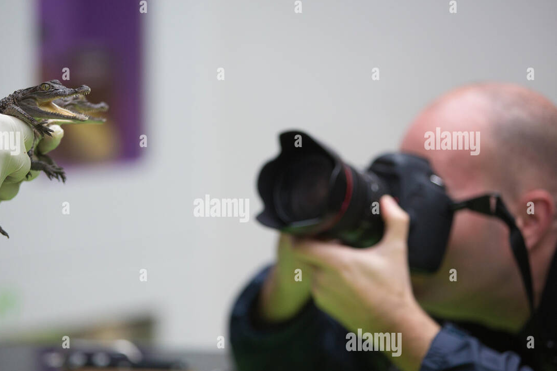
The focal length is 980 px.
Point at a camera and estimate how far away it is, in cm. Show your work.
Position in the image: (353, 197)
Opposite edges: (259, 176), (451, 222)
Apparent size = √((451 - 259)² + (222 - 176)²) = 197 px
Actual size ≈ 22.4 cm
Distance from the camera = focal length × actual size / apparent size = 980 × 22.4 / 197 = 111.4 cm
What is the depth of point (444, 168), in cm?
117.9
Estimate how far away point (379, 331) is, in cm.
107.3
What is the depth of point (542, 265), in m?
1.156
